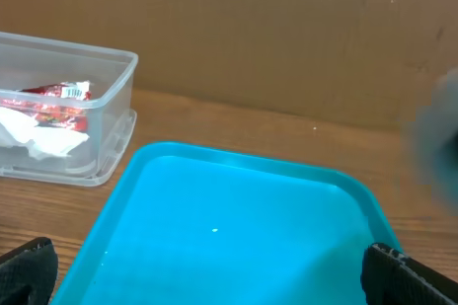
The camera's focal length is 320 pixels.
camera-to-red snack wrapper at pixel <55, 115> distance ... 0.319 m
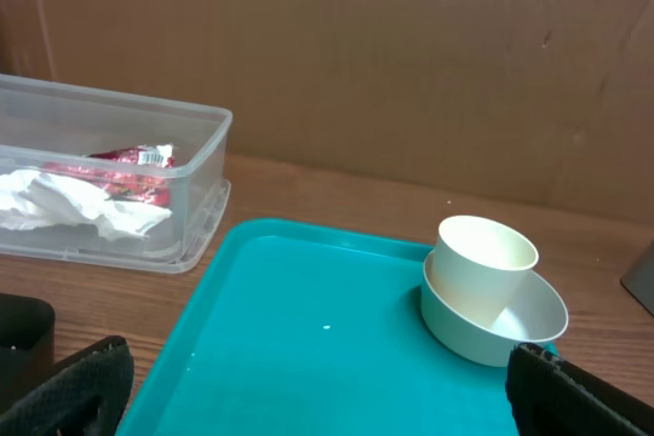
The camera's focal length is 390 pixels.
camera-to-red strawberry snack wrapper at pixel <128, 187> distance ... 0.321 m
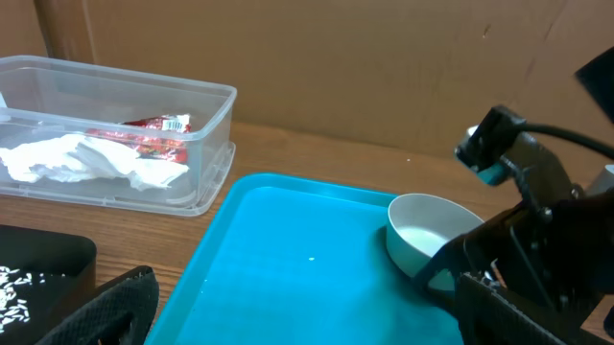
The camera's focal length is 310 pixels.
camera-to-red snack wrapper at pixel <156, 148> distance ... 0.320 m
